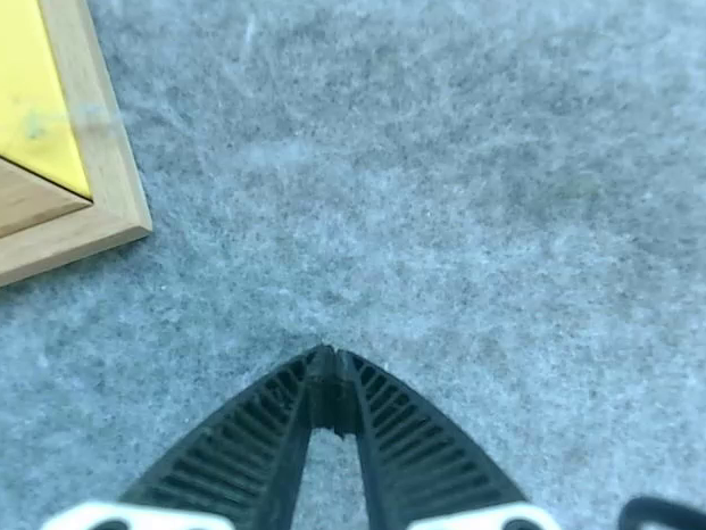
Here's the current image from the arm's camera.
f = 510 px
What's the range from the camera to point (30,187)? I need it in metres. Reply in plain English. Answer: It's roughly 0.135m from the lens.
What depth does the camera see point (237,417) at? I need it in metres. Reply in plain English. Answer: 0.098m from the camera.
In the actual world, point (30,187) is how far from point (122,39)? I need it in metres. Reply in plain English. Answer: They're about 0.050m apart.
How far away does point (301,349) sit from the point where this was shot? I need it in metres. Reply in plain English. Answer: 0.133m or so.
What's the distance from my viewpoint to point (122,39)? I need it in metres. Reply in plain English. Answer: That's 0.148m.
